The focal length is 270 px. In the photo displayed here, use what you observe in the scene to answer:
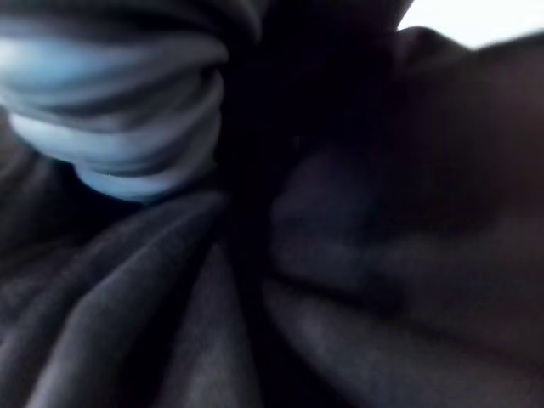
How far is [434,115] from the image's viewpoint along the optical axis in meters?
0.09

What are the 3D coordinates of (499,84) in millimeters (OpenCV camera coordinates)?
(79, -44, 88)

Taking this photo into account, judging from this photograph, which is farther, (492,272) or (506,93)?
(506,93)

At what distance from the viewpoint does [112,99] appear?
42mm

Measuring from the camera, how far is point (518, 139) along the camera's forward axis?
0.258 feet

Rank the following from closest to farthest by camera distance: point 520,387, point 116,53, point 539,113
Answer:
point 116,53 < point 520,387 < point 539,113

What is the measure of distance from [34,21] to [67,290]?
43 mm

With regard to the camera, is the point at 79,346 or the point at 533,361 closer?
the point at 79,346

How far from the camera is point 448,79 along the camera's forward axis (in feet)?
0.29

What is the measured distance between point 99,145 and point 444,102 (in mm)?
98

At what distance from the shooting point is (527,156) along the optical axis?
7.8cm

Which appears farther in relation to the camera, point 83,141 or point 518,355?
point 518,355

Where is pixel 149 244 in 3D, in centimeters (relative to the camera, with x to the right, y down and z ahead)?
(-2.3, 0.6, 5.7)

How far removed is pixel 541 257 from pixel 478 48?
82mm

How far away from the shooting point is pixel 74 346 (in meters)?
0.04

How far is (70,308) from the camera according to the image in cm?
5.0

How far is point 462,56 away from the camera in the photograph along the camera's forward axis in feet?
0.32

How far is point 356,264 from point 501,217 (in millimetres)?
49

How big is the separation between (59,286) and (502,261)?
9.6cm

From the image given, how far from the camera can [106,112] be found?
0.04 meters

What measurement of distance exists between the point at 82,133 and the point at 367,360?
3.12 inches

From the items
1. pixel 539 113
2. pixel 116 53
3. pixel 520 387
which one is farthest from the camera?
pixel 539 113

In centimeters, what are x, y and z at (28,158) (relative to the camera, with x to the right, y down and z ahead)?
(-5.6, -1.4, 6.6)
